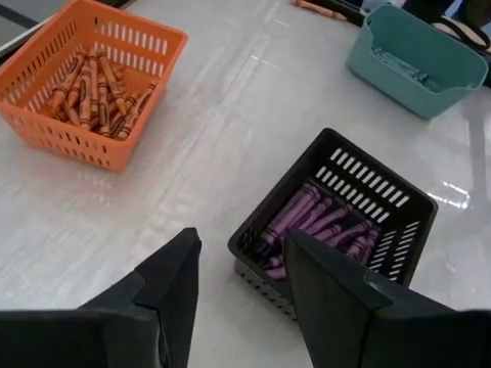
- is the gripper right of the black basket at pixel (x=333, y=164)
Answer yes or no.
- No
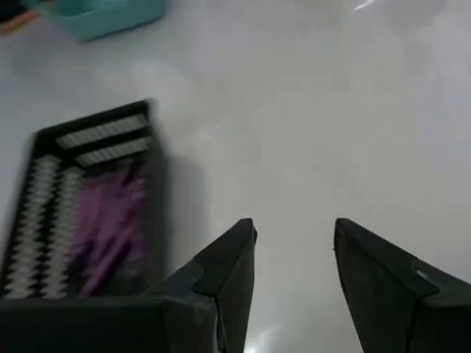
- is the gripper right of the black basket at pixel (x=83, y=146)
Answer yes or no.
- Yes
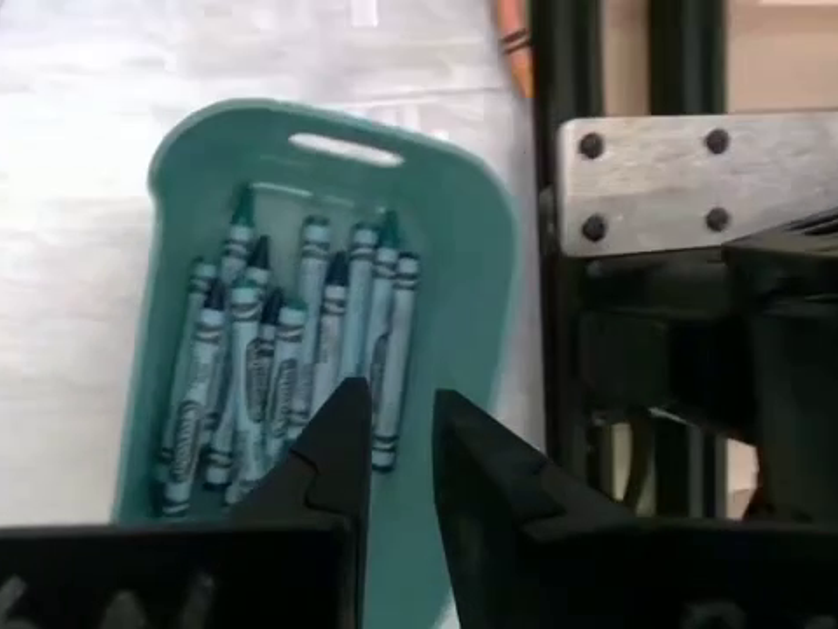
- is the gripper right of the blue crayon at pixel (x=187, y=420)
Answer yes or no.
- Yes
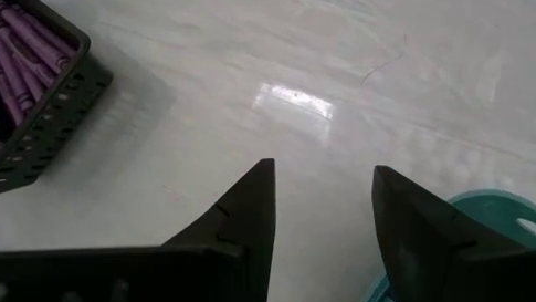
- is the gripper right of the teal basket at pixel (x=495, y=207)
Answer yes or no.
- No
